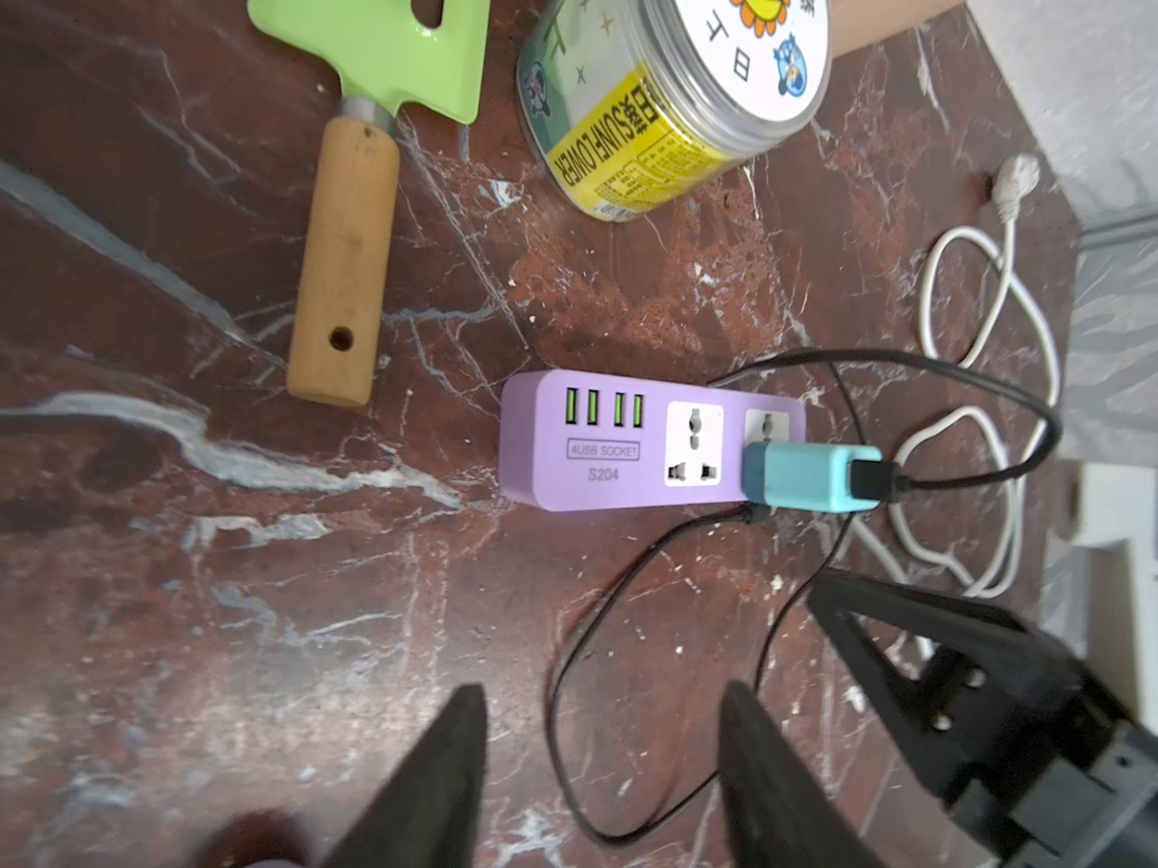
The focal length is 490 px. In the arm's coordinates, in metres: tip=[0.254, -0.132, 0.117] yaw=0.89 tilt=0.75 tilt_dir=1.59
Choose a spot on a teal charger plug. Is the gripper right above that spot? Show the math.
Teal charger plug: pixel (792, 474)
Spot straight below the gripper: (433, 573)
Gap right in the picture ~ 0.133 m
Gap up in the picture ~ 0.031 m
Picture right, in the arm's axes = (cos(yaw), sin(yaw)) = (cos(0.89), sin(0.89)) = (0.629, 0.777)
Picture up, in the arm's axes = (-sin(yaw), cos(yaw)) = (-0.777, 0.629)
Move = gap right * picture right + gap up * picture up = 0.133 * (0.629, 0.777) + 0.031 * (-0.777, 0.629) = (0.060, 0.123) m
New position = tip + move = (0.254, -0.132) + (0.060, 0.123) = (0.314, -0.009) m
Distance to move = sqrt(0.060**2 + 0.123**2) = 0.137 m
Lined up (within 0.02 m)? 0.137 >= 0.02, so no
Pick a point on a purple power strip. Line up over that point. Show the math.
Purple power strip: pixel (603, 441)
Spot straight below the gripper: (433, 573)
Gap right in the picture ~ 0.055 m
Gap up in the picture ~ 0.045 m
Picture right, in the arm's axes = (cos(yaw), sin(yaw)) = (cos(0.89), sin(0.89)) = (0.629, 0.777)
Picture up, in the arm's axes = (-sin(yaw), cos(yaw)) = (-0.777, 0.629)
Move = gap right * picture right + gap up * picture up = 0.055 * (0.629, 0.777) + 0.045 * (-0.777, 0.629) = (0.000, 0.071) m
New position = tip + move = (0.254, -0.132) + (0.000, 0.071) = (0.254, -0.061) m
Distance to move = sqrt(0.000**2 + 0.071**2) = 0.071 m
Already lined up (within 0.02 m)? 0.071 >= 0.02, so no
